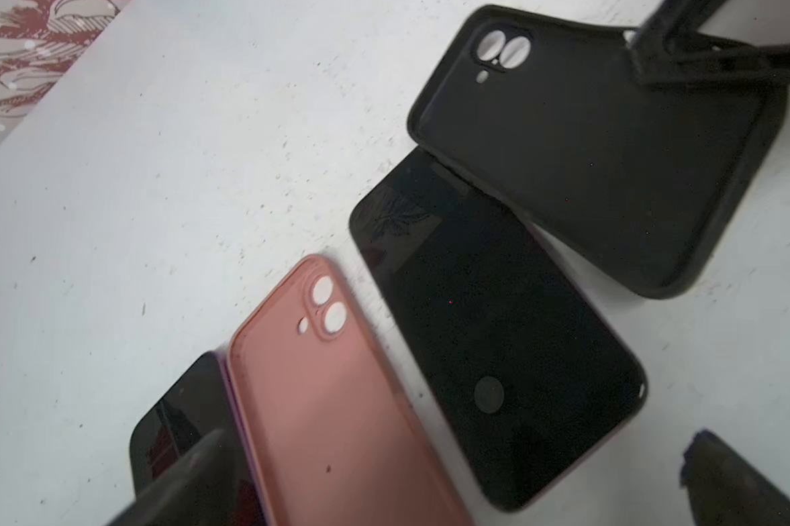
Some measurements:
If the robot picked up the pink case @ (x=370, y=522), it would carry it to the dark phone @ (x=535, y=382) by moving it to the right in the frame.
From the camera's view, the black phone case @ (x=625, y=164) is located, with respect to the hand, on the right.
Toward the pink case @ (x=370, y=522), the black phone case @ (x=625, y=164) must move in the image in this vertical direction: down.
